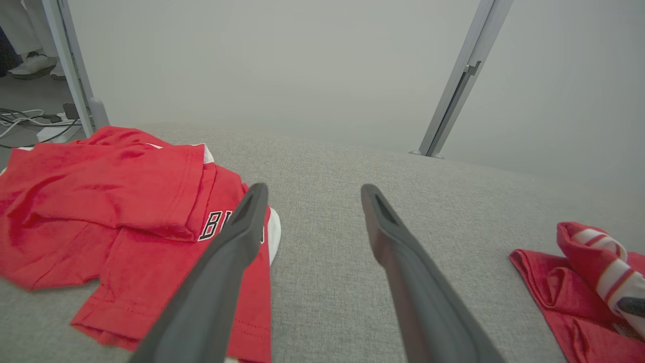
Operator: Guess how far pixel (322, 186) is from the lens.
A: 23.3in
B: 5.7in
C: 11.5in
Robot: C
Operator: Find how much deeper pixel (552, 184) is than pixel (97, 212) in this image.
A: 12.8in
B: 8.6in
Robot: B
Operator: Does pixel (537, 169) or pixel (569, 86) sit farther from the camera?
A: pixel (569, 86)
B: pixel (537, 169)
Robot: B
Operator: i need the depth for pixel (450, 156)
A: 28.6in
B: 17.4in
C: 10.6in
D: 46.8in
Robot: A
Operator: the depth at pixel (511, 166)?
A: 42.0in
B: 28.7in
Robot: B
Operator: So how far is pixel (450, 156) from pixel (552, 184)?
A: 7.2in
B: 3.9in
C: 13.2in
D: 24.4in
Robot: C
